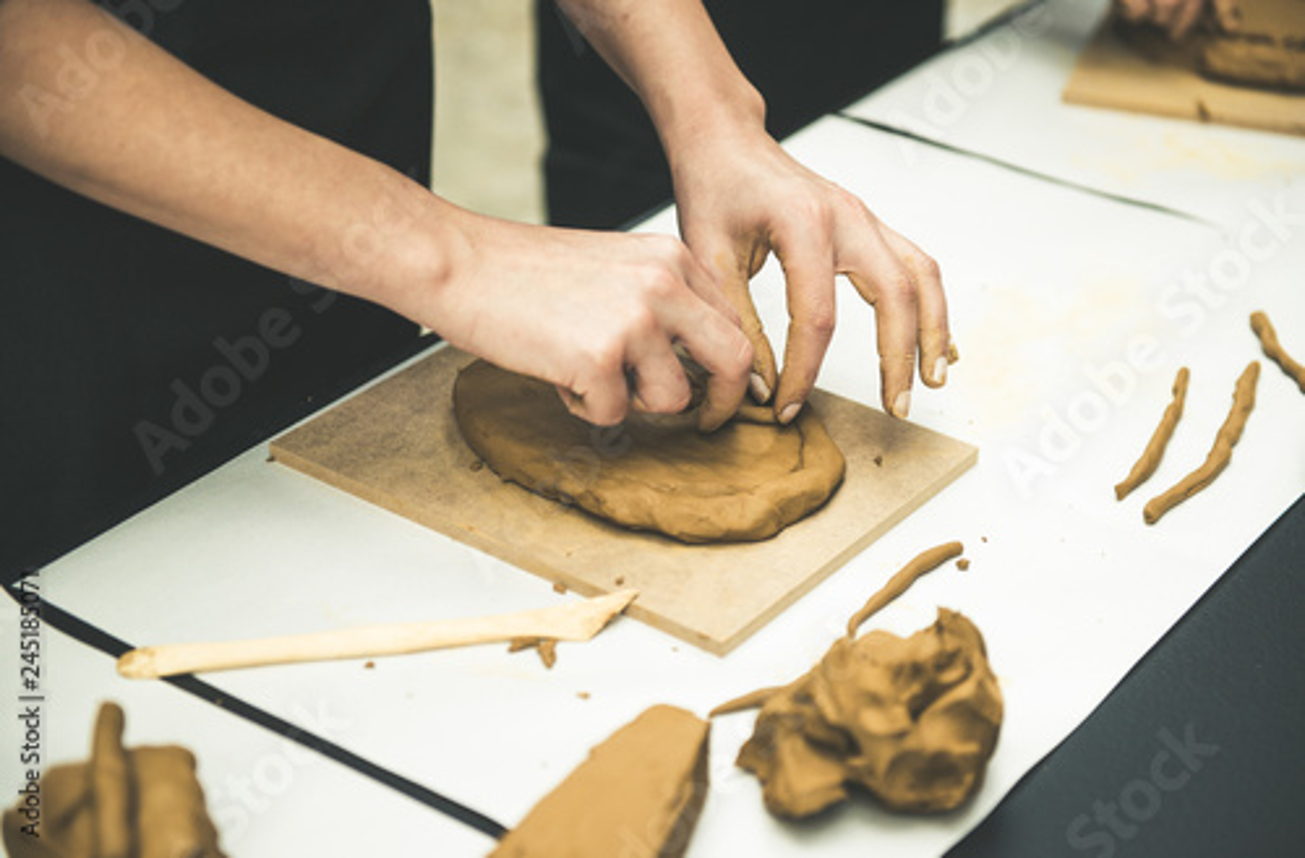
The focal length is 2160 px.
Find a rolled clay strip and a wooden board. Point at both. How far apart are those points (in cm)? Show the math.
Rolled clay strip: pixel (1217, 452), depth: about 102.2 cm
Wooden board: pixel (601, 554), depth: about 96.1 cm
Difference in the image plane: about 29.3 cm
Depth difference = 102.2 - 96.1 = 6.1 cm
Straight-line distance = sqrt(difference in the image plane^2 + depth difference^2) = sqrt(29.3^2 + 6.1^2) = 29.9 cm
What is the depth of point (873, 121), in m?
1.36
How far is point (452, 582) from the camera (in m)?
0.95
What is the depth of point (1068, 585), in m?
0.95
